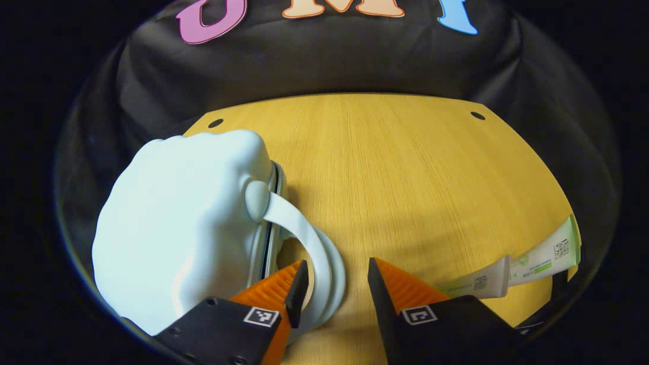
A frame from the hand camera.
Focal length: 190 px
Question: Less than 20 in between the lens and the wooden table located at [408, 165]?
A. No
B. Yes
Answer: B.

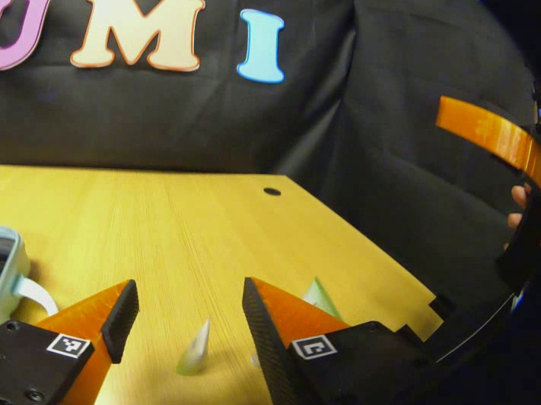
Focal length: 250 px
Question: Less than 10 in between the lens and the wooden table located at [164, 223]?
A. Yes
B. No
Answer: B.

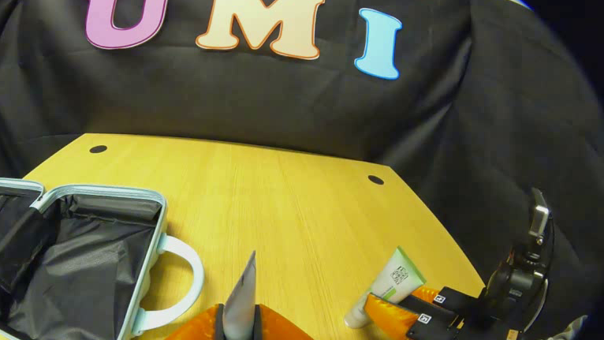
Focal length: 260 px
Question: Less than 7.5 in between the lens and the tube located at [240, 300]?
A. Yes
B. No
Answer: A.

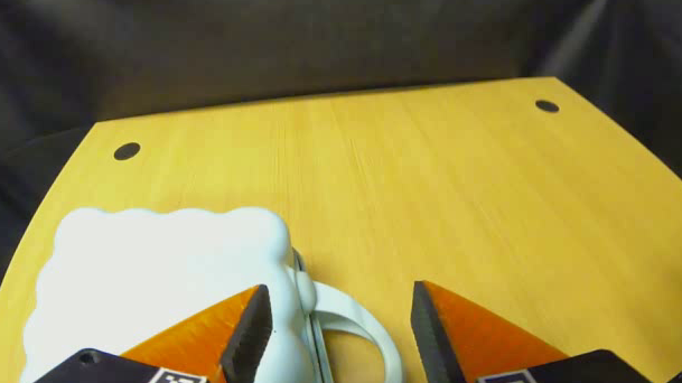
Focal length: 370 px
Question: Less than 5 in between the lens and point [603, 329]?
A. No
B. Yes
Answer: A.

